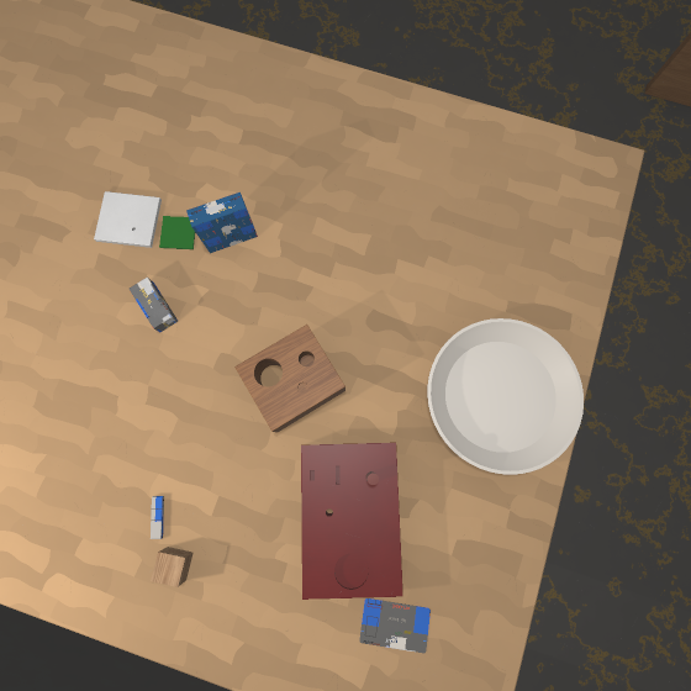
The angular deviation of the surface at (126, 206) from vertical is 90 deg.
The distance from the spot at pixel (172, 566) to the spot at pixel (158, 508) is 0.078 m.
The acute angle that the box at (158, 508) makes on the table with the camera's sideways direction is 88 deg.
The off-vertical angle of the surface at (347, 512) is 90 deg.
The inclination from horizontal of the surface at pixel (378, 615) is 0 deg.
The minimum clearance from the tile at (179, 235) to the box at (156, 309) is 0.054 m.
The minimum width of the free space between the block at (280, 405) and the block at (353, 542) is 0.033 m.
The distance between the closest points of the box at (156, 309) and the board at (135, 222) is 0.055 m.
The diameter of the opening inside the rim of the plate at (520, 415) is 0.203 m.
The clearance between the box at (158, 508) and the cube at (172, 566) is 0.013 m.
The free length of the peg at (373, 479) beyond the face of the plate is 0.045 m.
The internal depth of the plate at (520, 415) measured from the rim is 0.022 m.
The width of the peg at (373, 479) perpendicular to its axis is 0.014 m.
